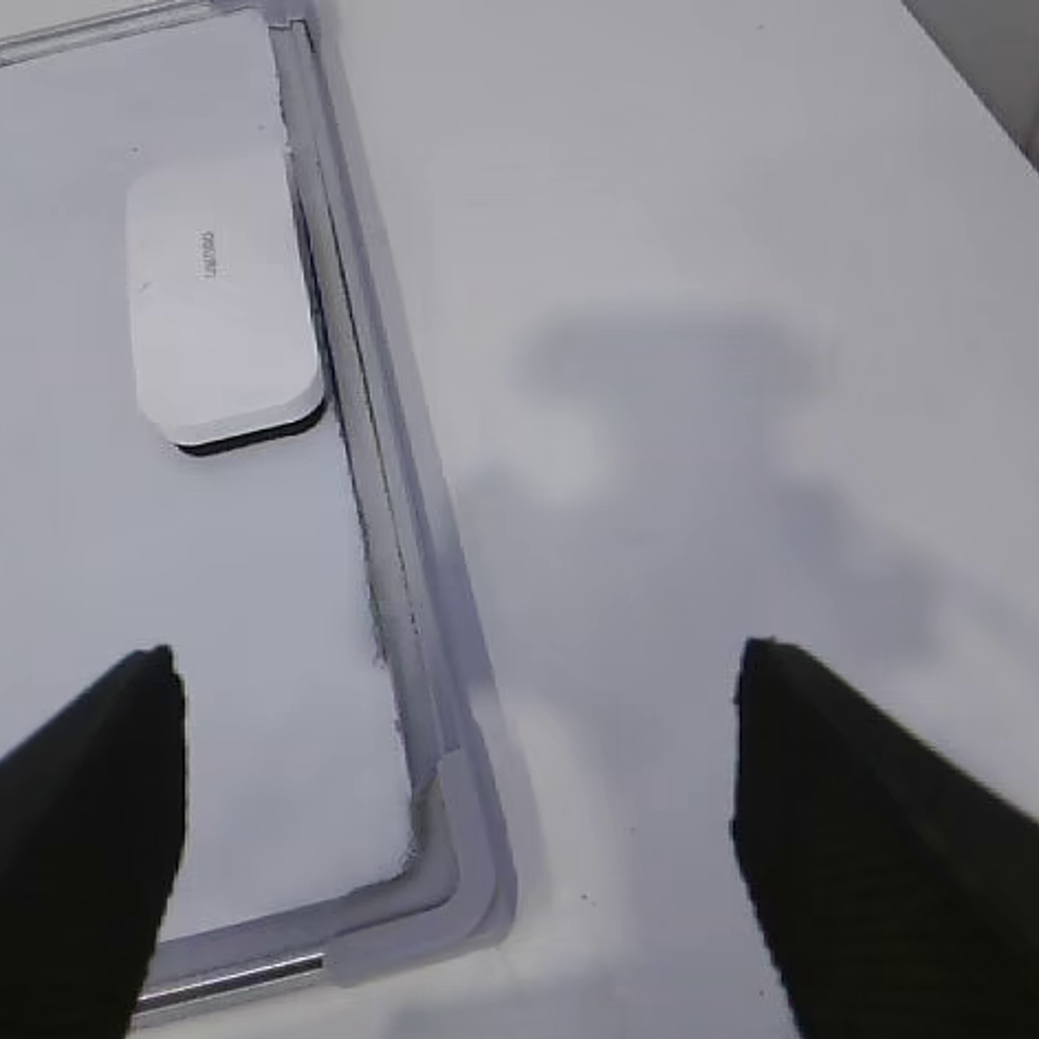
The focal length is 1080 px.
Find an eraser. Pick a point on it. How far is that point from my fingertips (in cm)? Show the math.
Where the fingertips would meet: at (454, 714), depth ≈ 12.1 cm
Eraser: at (212, 298), depth ≈ 37.9 cm
Ahead = object depth − fingertip depth = 37.9 − 12.1 = 25.8 cm
Right of the fingertips ≈ -8.7 cm
Down from the fingertips ≈ -9.2 cm
Straight-line distance = √(ahead² + right² + down²) = √(25.8² + (-8.7)² + (-9.2)²) = 28.7 cm
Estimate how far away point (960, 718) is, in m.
0.298
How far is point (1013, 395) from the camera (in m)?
0.354
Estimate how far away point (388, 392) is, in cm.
37.5
